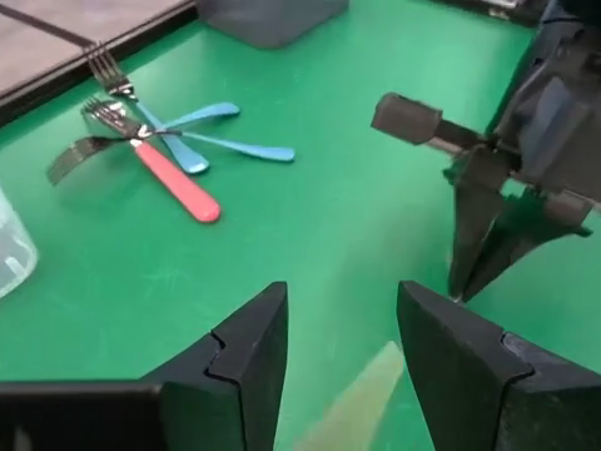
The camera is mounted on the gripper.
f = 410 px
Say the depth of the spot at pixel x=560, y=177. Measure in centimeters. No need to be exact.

Approximately 16 cm

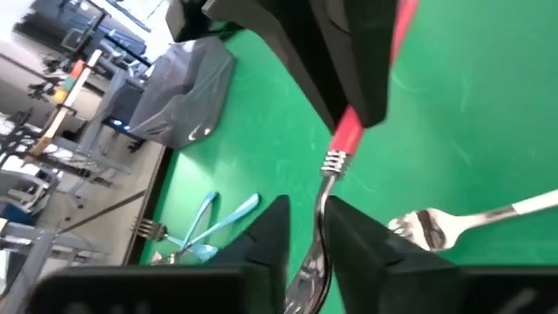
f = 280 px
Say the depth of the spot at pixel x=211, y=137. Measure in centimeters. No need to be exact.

Approximately 44 cm

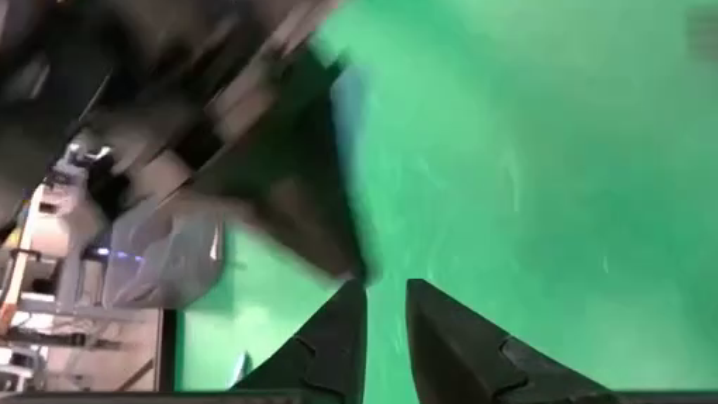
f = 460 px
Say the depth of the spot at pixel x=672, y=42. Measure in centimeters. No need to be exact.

Approximately 19 cm

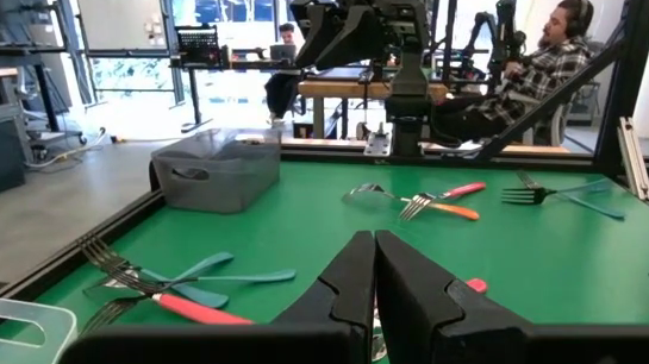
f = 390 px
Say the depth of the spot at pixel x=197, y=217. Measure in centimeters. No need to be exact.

Approximately 55 cm

